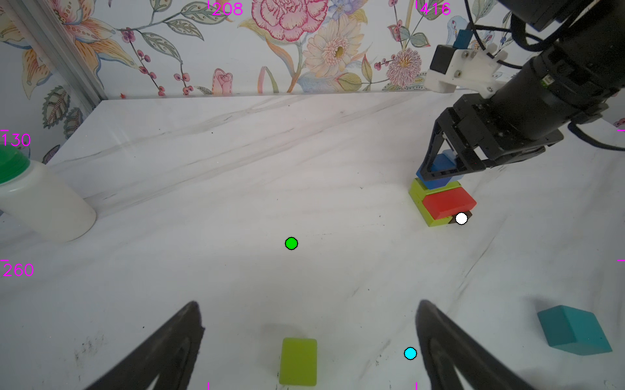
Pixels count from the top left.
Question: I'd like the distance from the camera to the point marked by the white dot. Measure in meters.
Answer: approx. 0.301 m

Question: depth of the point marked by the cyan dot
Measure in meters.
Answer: approx. 0.212 m

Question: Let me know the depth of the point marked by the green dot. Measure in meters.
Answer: approx. 0.280 m

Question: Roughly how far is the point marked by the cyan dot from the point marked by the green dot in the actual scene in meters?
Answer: approx. 0.162 m

